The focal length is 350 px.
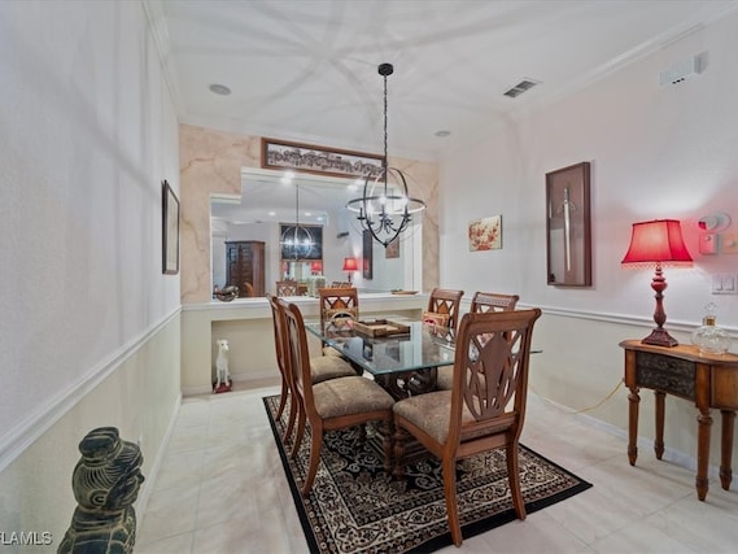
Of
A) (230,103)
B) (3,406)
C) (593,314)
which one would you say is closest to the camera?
(3,406)

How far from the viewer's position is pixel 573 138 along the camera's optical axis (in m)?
2.94

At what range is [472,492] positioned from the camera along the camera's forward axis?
197 cm

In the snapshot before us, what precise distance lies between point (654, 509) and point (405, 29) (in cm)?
319

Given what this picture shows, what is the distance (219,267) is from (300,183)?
505 cm

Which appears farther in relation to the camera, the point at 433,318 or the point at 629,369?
the point at 433,318

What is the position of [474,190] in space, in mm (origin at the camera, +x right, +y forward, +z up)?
(1249, 4106, 1029)

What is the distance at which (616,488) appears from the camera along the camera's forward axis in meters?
2.00

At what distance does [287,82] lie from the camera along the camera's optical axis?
2966 millimetres

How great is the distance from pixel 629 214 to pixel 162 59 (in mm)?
3597

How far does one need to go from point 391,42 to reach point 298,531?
3015 millimetres

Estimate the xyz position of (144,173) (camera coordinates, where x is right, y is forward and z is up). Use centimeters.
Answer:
(-131, 207, 61)

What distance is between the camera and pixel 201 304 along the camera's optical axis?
3690 mm

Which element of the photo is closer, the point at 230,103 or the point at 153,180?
the point at 153,180

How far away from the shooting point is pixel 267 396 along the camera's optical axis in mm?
3580

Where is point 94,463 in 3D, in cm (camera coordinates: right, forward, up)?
(-64, 83, -43)

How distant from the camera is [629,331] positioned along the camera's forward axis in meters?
2.54

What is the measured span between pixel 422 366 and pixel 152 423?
170 cm

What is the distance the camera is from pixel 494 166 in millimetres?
3784

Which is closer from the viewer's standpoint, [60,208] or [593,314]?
[60,208]

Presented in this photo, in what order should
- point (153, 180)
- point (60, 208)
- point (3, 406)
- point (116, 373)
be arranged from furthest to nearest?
point (153, 180) > point (116, 373) > point (60, 208) > point (3, 406)

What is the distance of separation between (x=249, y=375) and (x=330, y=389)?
2.28m

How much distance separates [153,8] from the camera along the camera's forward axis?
2.12 metres
